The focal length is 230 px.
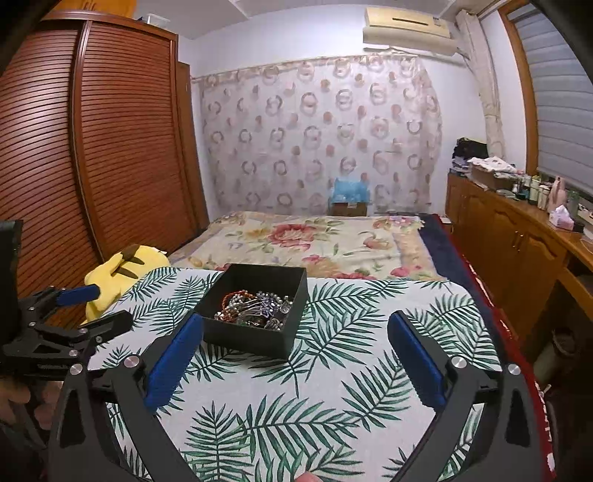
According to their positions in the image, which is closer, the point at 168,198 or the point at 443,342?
the point at 443,342

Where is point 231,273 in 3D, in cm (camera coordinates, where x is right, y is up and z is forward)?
(-10.5, -3.8, 36.1)

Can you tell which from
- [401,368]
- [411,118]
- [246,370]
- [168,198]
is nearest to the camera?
[401,368]

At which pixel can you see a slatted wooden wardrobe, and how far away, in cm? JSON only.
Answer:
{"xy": [112, 156], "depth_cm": 70.8}

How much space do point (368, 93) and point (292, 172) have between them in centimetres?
105.6

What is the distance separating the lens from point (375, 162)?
1886 millimetres

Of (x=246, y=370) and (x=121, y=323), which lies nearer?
(x=121, y=323)

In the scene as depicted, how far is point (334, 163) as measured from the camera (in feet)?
6.497

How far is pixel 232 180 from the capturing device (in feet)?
7.264

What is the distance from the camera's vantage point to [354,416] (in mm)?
182

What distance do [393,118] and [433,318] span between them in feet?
6.481

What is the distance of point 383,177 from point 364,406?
2053 mm

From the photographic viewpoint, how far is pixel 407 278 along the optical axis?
32.23 inches

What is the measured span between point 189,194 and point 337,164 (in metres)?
1.319

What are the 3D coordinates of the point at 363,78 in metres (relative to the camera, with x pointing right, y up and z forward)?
(0.605, 1.518, 1.538)

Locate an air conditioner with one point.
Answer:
(406, 26)

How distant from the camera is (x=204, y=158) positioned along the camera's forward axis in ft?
6.969

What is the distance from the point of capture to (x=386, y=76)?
4.822 ft

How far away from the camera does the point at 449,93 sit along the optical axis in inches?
53.77
